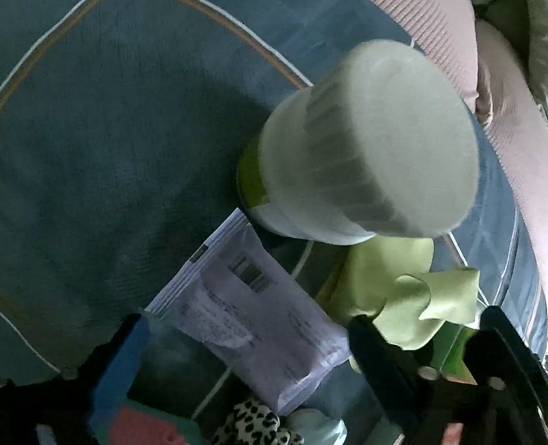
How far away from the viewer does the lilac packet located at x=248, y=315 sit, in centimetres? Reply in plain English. The depth is 11.7 centimetres.
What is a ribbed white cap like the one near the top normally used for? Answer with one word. Sealing
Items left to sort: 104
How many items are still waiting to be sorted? 104 items
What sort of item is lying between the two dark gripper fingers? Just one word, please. Packet
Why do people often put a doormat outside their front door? It lets people wipe dirt off their shoes before they come inside.
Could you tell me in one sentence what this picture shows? A dark gripper reaches towards a lilac packet on a dark striped cloth, with a white ribbed cap and a pale green piece of material close by.
